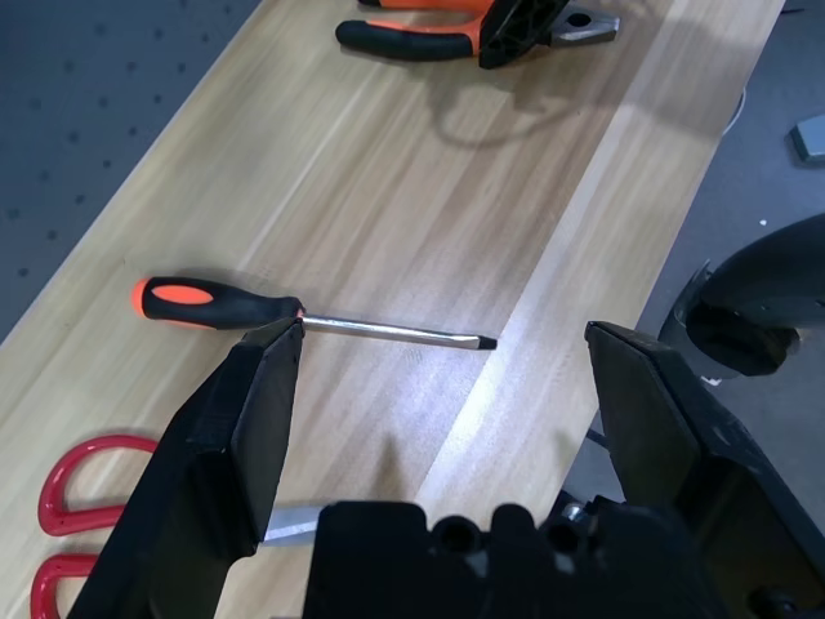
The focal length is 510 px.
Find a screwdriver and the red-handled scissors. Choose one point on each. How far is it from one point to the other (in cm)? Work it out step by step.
Screwdriver: at (201, 303), depth ≈ 24.6 cm
Red-handled scissors: at (58, 521), depth ≈ 23.4 cm
Offset across the image ≈ 12.0 cm
Depth offset = 24.6 - 23.4 = 1.2 cm
Total distance = √(offset across the image² + depth offset²) = √(12.0² + 1.2²) = 12.1 cm
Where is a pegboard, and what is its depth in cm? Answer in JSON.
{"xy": [96, 71], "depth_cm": 25.6}
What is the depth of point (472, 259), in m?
0.25
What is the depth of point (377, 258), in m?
0.26
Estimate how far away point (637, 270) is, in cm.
23.7
